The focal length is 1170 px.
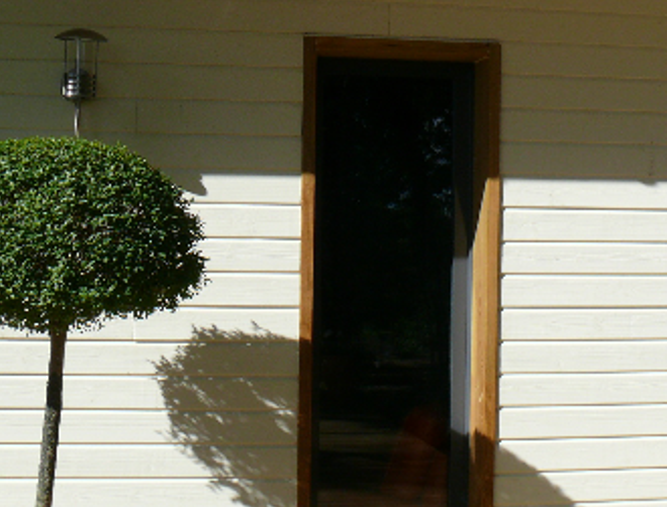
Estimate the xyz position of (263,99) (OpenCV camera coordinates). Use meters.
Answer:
(-0.23, -0.52, 3.93)

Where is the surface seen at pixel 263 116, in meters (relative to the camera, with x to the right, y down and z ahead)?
(-0.23, -0.46, 3.93)

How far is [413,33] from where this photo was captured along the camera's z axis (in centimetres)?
400

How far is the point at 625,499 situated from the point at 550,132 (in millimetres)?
1335

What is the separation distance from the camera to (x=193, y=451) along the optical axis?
3907 millimetres

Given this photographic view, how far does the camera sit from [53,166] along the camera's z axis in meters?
3.01

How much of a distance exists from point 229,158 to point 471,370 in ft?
3.71

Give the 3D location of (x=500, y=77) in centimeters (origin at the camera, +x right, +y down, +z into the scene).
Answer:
(58, -61, 404)

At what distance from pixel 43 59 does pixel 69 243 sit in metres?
1.14

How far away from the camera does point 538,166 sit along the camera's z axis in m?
4.08

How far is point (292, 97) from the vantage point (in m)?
3.94

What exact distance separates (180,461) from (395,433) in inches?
31.0

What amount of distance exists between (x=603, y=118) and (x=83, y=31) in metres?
1.81

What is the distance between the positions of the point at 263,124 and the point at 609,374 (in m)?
1.51

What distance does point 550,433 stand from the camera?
409cm

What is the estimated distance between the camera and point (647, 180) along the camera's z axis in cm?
415

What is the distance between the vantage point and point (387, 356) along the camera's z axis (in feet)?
13.7

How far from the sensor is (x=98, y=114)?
3841 millimetres
